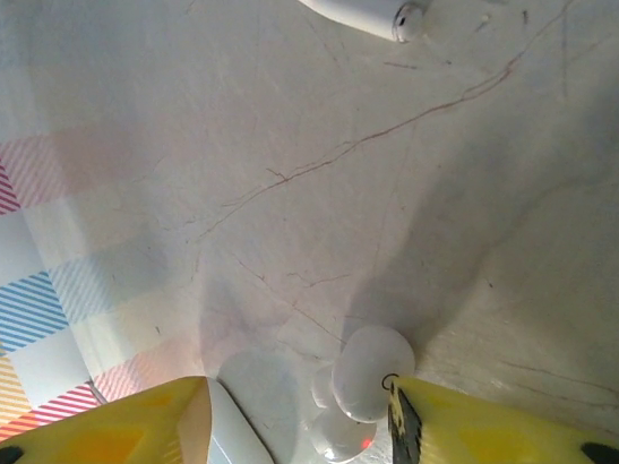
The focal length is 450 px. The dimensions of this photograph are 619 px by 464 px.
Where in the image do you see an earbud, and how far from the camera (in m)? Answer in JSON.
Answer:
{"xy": [375, 369], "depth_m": 0.096}

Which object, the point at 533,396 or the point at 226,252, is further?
the point at 226,252

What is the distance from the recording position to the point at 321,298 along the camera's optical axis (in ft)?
0.392

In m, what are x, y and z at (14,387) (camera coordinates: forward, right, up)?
(0.569, -0.391, -0.206)

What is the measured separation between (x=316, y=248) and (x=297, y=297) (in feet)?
0.071

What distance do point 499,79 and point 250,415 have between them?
16.8 centimetres

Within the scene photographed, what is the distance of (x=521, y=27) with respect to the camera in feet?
0.203

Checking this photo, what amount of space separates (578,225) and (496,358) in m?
0.031

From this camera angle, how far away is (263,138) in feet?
0.376

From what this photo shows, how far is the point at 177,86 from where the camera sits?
0.138 m

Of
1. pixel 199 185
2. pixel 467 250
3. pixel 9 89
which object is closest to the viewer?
pixel 467 250

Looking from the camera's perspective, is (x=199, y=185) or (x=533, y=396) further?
(x=199, y=185)

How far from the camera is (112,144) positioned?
0.659 feet

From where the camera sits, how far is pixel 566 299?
0.232ft

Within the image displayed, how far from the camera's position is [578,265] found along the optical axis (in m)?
0.068

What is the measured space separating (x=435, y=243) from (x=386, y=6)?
0.043 m

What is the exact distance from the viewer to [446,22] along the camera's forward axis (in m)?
0.069

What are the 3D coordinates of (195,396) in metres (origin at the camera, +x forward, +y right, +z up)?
(0.079, -0.021, -0.030)
